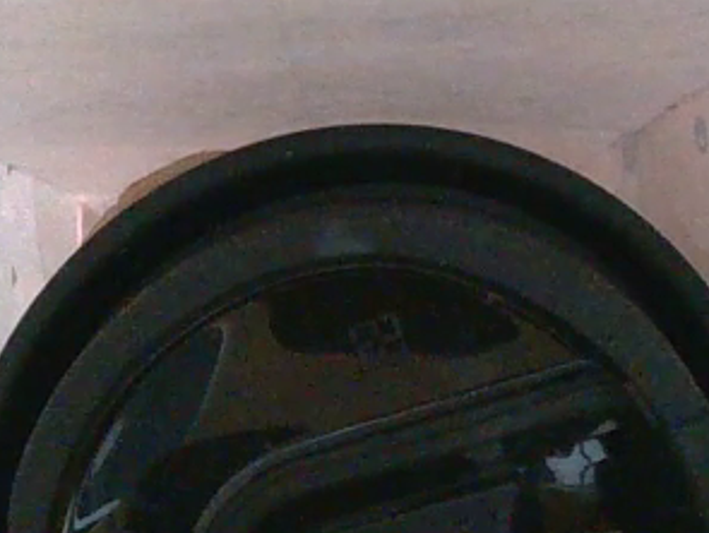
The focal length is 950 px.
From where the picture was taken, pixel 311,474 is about 8.4cm away.
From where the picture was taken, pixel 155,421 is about 8.7cm away.
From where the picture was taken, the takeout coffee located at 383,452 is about 8.4cm away.
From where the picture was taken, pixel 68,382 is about 8.7cm away.
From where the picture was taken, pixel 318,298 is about 8.8cm away.
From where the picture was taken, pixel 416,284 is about 8.8cm away.
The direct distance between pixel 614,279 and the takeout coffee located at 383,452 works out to 3.1cm.
